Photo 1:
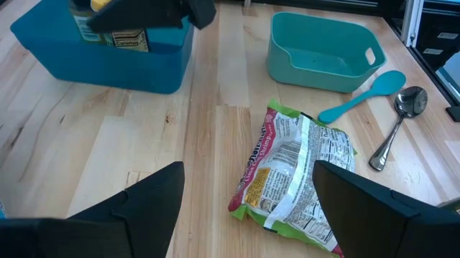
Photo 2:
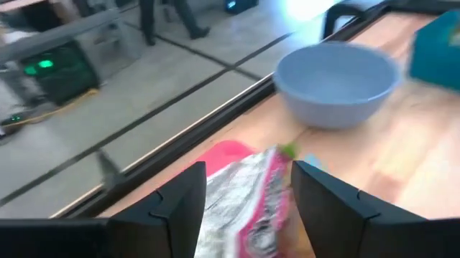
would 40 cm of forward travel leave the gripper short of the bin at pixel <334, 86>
no
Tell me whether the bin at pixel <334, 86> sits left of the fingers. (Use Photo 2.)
no
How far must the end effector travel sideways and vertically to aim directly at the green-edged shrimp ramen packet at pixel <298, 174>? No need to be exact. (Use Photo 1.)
right by 5 cm, then down by 5 cm
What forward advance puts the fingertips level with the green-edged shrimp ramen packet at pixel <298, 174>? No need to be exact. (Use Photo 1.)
approximately 8 cm
